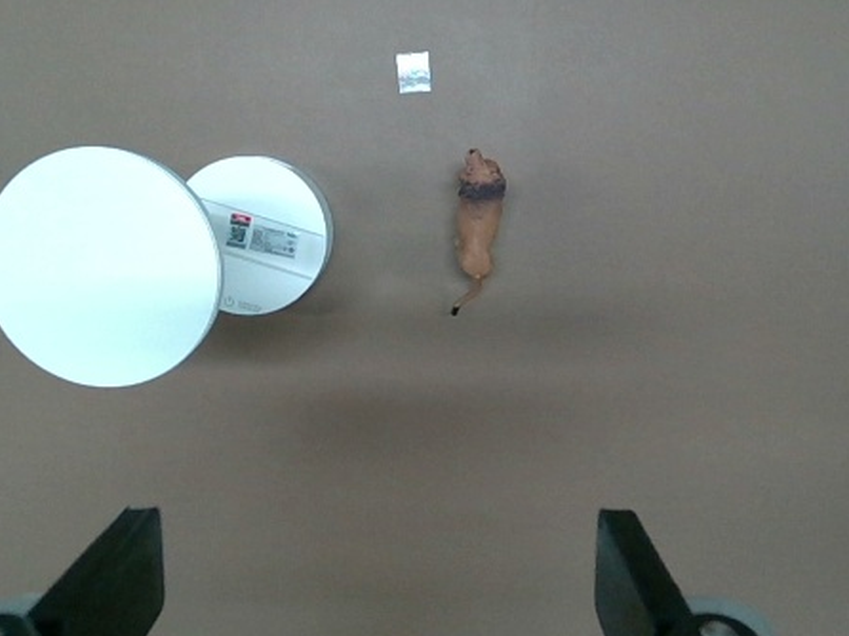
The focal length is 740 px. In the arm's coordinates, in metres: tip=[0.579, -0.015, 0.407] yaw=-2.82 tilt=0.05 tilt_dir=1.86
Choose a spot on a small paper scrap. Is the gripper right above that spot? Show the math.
Small paper scrap: pixel (412, 63)
Spot straight below the gripper: (416, 254)
Gap right in the picture ≈ 0.000 m
Gap up in the picture ≈ 0.145 m
Picture right, in the arm's axes = (cos(yaw), sin(yaw)) = (cos(-2.82), sin(-2.82)) = (-0.949, -0.316)
Picture up, in the arm's axes = (-sin(yaw), cos(yaw)) = (0.316, -0.949)
Move = gap right · picture right + gap up · picture up = 0.000 · (-0.949, -0.316) + 0.145 · (0.316, -0.949) = (0.046, -0.138) m
Goal = tip + move = (0.579, -0.015) + (0.046, -0.138) = (0.625, -0.153) m
Distance to move = √(0.046² + (-0.138)²) = 0.145 m
Lined up (within 0.02 m)? 0.145 ≥ 0.02, so no
